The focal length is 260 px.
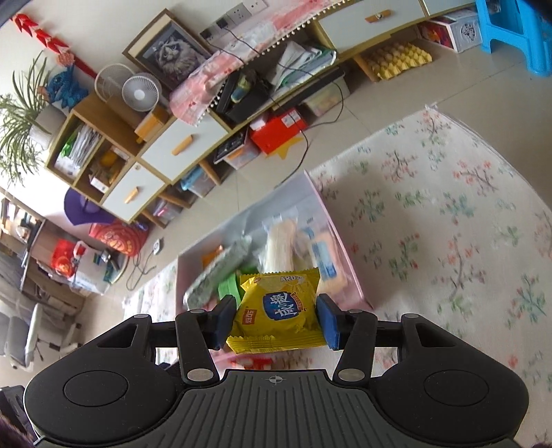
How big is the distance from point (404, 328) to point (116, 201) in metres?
1.367

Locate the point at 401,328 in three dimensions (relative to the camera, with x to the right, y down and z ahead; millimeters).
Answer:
(45, 33, 81)

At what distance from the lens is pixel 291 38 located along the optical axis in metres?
0.801

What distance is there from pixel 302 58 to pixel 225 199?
2.246ft

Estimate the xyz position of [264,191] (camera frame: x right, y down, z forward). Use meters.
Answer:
(-0.050, -0.178, 0.986)

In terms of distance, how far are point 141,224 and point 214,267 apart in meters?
1.209

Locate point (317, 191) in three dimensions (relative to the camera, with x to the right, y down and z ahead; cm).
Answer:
(4.8, -5.5, 30.3)

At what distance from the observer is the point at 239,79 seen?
2.649 ft

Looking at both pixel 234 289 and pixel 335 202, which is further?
pixel 335 202

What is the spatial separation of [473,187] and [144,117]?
3.912ft

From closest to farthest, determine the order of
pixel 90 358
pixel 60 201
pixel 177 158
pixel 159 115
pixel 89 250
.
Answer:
pixel 90 358 → pixel 159 115 → pixel 177 158 → pixel 60 201 → pixel 89 250

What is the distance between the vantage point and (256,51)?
73.9 centimetres

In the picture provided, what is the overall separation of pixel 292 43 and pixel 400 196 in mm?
869

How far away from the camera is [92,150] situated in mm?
872

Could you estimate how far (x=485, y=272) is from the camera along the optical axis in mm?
184

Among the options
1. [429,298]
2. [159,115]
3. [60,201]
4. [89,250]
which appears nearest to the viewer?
[429,298]

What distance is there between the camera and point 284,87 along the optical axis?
33.83 inches

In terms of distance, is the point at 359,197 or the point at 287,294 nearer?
the point at 287,294

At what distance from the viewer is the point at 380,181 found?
1.006 ft

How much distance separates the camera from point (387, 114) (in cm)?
79.3

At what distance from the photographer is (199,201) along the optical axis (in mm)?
1263

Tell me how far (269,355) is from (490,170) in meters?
0.334

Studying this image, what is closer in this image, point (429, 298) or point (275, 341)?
point (275, 341)
